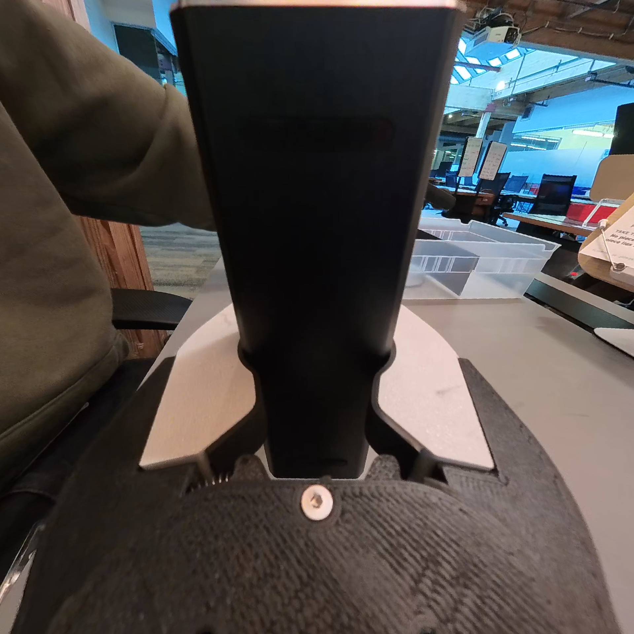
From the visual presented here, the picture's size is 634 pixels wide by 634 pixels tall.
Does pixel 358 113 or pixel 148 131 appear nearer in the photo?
pixel 358 113

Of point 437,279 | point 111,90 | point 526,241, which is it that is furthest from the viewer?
point 526,241

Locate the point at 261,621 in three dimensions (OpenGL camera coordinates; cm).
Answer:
(-0.8, -4.3, -3.8)

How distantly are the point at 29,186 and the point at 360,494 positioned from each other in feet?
1.010

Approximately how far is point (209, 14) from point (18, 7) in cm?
32.7

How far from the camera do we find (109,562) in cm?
4.3

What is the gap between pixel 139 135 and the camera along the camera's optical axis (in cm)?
28.4

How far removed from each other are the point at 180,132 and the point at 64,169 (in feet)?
0.404

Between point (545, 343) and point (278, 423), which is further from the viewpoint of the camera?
point (545, 343)

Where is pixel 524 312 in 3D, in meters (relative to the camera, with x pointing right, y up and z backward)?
(0.343, 0.007, -0.439)

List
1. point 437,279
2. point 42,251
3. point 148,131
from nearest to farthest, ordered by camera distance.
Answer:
point 42,251, point 148,131, point 437,279

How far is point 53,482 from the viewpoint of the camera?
18.4 centimetres

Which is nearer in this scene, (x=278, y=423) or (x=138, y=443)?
(x=138, y=443)

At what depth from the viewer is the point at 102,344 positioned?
9.93 inches

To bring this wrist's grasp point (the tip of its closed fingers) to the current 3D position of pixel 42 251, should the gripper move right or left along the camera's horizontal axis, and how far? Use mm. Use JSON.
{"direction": "left", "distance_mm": 219}

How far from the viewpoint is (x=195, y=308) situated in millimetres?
361

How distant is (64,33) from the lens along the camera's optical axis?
227 mm

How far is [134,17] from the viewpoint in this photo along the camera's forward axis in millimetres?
3612

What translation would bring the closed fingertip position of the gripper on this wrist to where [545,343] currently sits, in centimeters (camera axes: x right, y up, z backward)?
(30.7, -4.3, -21.4)

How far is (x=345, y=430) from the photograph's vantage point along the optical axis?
0.102 meters

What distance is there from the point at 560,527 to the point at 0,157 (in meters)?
0.337

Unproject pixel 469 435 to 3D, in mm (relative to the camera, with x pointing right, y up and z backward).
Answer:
(38, -29, -66)

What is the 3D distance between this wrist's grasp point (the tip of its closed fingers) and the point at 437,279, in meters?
0.350

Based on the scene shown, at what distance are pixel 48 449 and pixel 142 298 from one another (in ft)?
0.792

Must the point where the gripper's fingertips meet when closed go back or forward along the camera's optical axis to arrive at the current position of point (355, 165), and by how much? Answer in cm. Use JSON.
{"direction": "back", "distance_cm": 9.0}

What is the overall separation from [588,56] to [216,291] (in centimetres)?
737.4

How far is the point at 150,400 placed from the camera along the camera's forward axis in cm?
7.4
